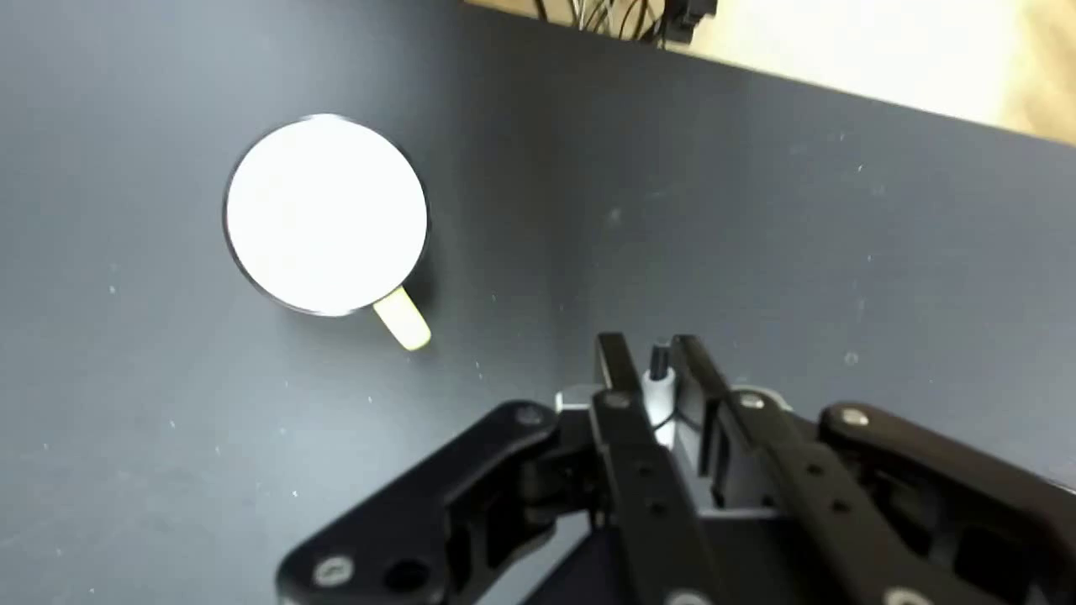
1. Is the claim 'the mug at <326, 216> is not on the left side of the photo' correct?
No
2. If this photo were flipped top-to-bottom, would the pen at <659, 394> appear to the left or right of the mug at <326, 216>?
Right
